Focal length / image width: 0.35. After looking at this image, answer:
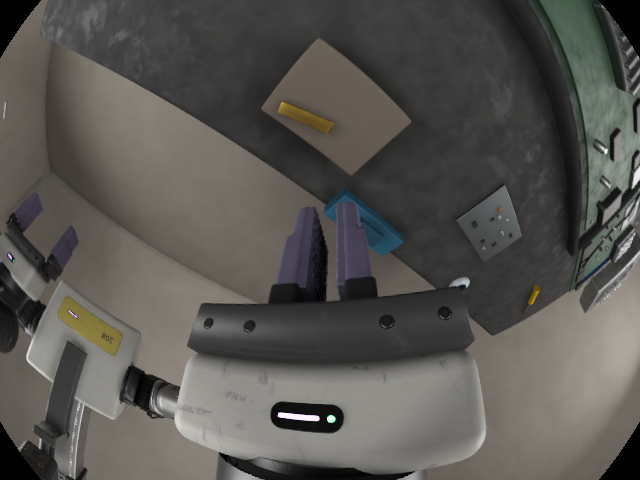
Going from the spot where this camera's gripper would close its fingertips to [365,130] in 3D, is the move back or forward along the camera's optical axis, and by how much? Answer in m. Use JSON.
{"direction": "forward", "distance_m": 0.128}

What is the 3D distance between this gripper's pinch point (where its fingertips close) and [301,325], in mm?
76

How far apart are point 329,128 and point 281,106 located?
0.219 feet

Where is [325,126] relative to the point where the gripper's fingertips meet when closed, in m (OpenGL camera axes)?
(0.000, 0.137, -0.123)

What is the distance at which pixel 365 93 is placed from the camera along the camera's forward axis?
0.22 meters

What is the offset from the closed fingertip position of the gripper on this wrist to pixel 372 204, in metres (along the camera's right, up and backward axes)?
(0.086, 0.057, -0.252)

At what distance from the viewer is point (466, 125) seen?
260mm

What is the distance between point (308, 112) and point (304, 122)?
14mm

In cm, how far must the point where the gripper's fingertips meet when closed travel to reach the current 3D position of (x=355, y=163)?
19.7

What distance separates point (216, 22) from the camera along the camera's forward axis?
172mm

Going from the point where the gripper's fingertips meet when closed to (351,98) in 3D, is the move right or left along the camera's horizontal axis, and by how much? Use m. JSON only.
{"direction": "right", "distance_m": 0.031}

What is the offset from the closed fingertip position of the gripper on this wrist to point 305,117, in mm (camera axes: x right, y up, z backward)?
(-25, 146, -115)

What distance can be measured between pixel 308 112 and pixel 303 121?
0.01 metres

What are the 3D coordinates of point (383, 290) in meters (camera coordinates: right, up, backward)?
(0.558, -0.444, -1.860)

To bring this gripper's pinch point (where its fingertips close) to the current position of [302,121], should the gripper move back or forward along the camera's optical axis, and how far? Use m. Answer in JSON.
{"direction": "forward", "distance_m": 0.119}

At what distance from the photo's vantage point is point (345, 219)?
10.4 centimetres

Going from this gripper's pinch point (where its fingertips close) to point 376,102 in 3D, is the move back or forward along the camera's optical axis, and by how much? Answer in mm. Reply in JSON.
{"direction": "forward", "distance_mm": 100}

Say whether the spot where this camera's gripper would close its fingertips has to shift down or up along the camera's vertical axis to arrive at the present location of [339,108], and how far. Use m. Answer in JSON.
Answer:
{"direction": "up", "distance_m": 0.157}

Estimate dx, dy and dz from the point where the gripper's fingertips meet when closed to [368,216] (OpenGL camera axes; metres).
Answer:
(0.076, 0.034, -0.242)

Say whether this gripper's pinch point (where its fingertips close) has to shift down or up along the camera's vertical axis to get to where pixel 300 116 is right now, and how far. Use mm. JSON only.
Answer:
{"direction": "up", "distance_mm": 147}
